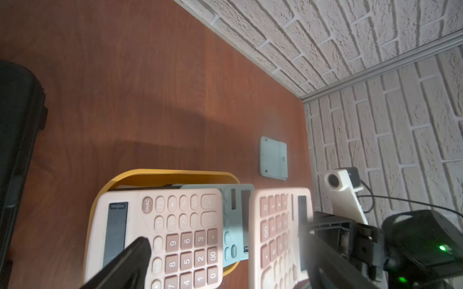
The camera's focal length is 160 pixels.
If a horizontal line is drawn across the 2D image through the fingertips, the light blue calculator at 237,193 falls above it.
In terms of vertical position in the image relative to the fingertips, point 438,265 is further down.
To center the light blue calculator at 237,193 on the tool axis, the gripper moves 16 millimetres to the right and 108 millimetres down.
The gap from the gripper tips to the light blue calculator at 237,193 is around 196 millimetres.
